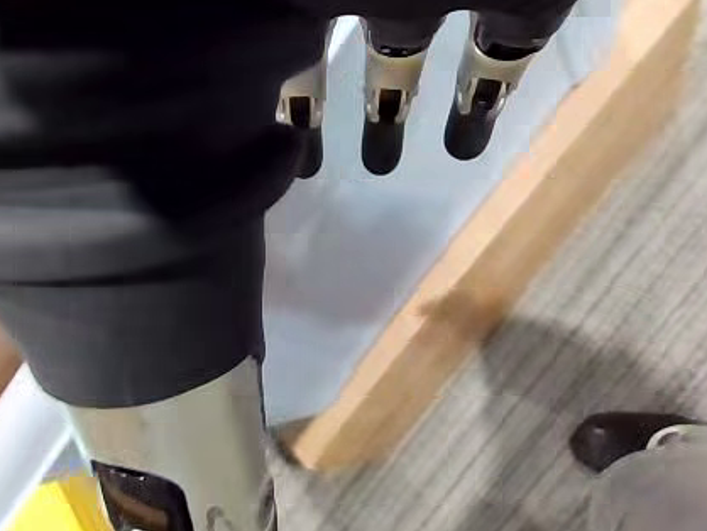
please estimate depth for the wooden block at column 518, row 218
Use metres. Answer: 0.460 m
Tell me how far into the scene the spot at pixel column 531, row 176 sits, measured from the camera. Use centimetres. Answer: 44.3 cm
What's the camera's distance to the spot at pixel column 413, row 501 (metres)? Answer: 0.615 m
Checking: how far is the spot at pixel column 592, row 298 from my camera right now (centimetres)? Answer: 58.6 cm
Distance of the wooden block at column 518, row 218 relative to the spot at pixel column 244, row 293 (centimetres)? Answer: 42.9 cm
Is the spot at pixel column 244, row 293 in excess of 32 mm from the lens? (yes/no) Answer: yes
